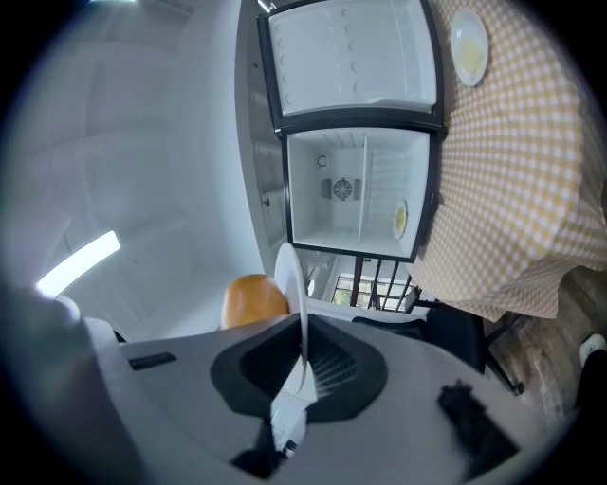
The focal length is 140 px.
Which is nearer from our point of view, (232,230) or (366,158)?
(366,158)

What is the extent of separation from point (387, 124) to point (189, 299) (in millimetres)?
2906

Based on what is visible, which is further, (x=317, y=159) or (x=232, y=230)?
(x=232, y=230)

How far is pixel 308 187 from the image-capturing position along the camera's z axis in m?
0.564

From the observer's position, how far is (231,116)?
1.104 meters

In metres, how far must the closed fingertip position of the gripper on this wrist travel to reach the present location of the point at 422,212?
0.436

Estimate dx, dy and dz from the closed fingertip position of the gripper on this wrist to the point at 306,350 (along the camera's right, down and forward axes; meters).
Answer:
(0.009, 0.031, -0.011)

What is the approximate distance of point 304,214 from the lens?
1.875 ft

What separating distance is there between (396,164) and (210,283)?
281.4 cm

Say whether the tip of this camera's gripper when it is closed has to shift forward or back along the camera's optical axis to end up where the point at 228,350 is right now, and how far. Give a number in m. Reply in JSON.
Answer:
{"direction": "back", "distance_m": 0.056}

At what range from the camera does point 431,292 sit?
33.2cm

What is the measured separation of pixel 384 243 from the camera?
1.584 feet

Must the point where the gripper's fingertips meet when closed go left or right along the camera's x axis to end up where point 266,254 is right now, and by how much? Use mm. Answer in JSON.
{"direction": "left", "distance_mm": 515}

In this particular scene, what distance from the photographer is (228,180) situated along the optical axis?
147.8 centimetres

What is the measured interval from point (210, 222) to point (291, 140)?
2081 mm

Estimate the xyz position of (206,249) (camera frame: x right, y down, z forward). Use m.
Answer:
(-1.734, 0.149, 2.257)

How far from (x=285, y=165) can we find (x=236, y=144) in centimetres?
126.5

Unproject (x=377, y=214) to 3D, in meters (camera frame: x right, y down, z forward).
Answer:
(0.317, -0.115, 0.572)

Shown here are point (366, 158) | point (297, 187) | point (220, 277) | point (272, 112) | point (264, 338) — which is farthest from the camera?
point (220, 277)

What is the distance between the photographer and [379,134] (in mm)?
312

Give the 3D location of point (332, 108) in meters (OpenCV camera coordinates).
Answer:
(0.068, -0.322, 0.271)

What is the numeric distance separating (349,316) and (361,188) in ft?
4.307

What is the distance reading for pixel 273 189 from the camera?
400.8cm

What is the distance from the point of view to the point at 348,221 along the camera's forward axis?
0.636m

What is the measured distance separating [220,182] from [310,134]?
5.324ft

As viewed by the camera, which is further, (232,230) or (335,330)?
(232,230)

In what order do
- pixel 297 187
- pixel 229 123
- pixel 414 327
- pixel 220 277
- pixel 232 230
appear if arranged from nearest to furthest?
pixel 297 187 < pixel 414 327 < pixel 229 123 < pixel 232 230 < pixel 220 277
